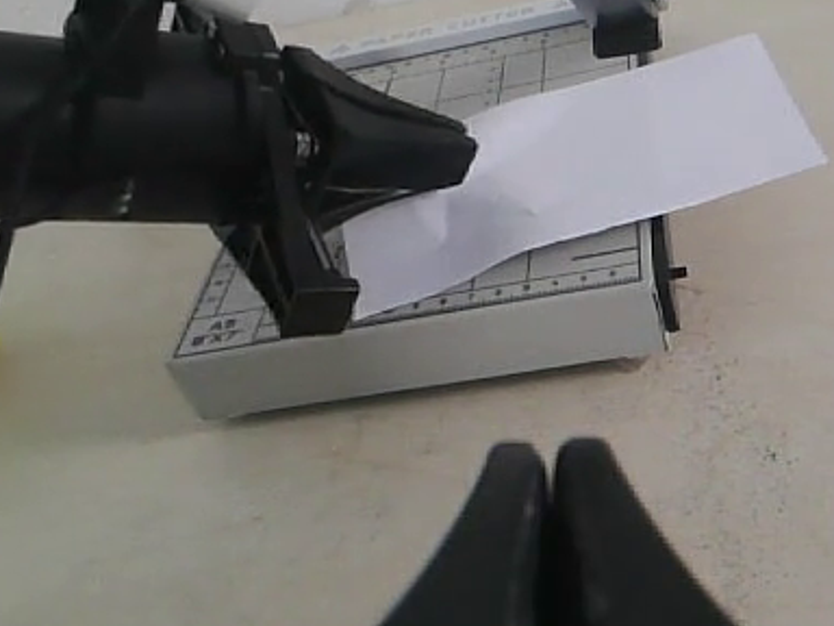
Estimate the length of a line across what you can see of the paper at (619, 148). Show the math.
Actual size ≈ 17.7 cm
Edges: (344, 241), (786, 92)
Size in the image = sqrt((786 - 344)^2 + (241 - 92)^2) = 466 px
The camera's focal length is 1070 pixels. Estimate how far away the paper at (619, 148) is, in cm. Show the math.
Distance from the camera = focal length * actual size / size in the image = 1070 * 17.7 / 466 = 40.6 cm
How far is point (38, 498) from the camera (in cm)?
40.4
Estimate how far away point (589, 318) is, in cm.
36.3
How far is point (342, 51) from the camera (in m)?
0.551
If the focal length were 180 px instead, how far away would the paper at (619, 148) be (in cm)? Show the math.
Distance from the camera = focal length * actual size / size in the image = 180 * 17.7 / 466 = 6.8 cm
